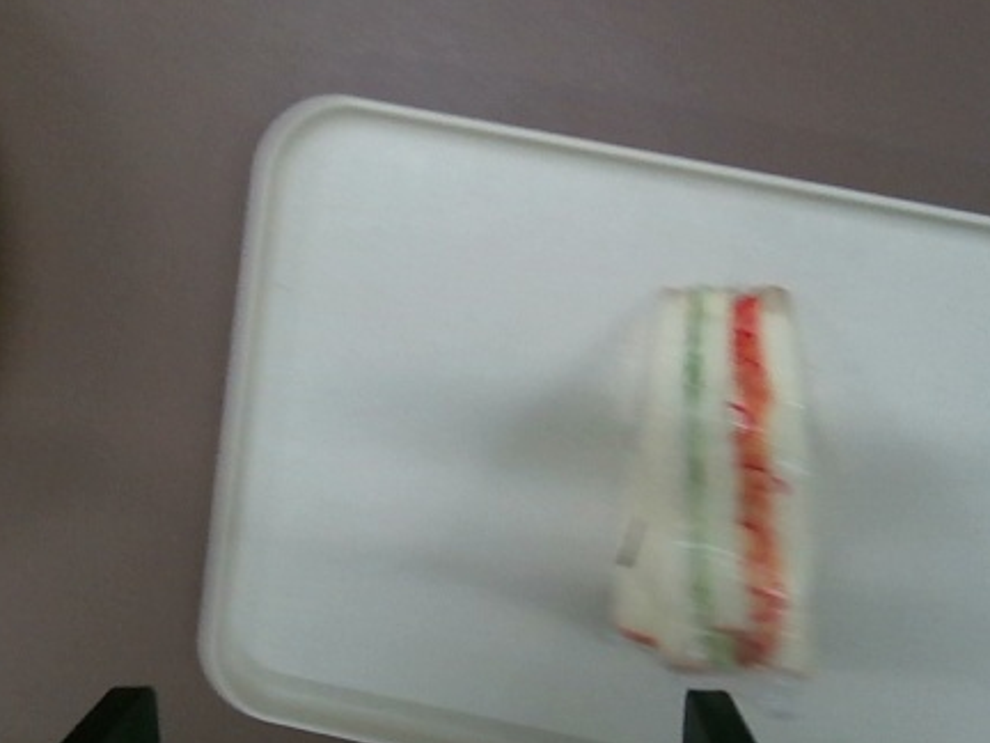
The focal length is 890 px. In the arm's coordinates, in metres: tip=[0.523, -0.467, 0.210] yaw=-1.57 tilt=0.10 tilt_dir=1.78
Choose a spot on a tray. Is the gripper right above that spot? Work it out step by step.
Tray: pixel (454, 276)
Where the gripper would land: (512, 449)
Error right in the image ≈ -0.022 m
Error up in the image ≈ 0.071 m
Image right, in the arm's axes = (cos(yaw), sin(yaw)) = (cos(-1.57), sin(-1.57)) = (0.001, -1.000)
Image up, in the arm's axes = (-sin(yaw), cos(yaw)) = (1.000, 0.001)
Move = error right * image right + error up * image up = -0.022 * (0.001, -1.000) + 0.071 * (1.000, 0.001) = (0.071, 0.022) m
Goal = tip + move = (0.523, -0.467) + (0.071, 0.022) = (0.594, -0.445) m
Length of the move = sqrt(0.071^2 + 0.022^2) = 0.074 m
Lined up (within 0.02 m)? 0.074 >= 0.02, so no
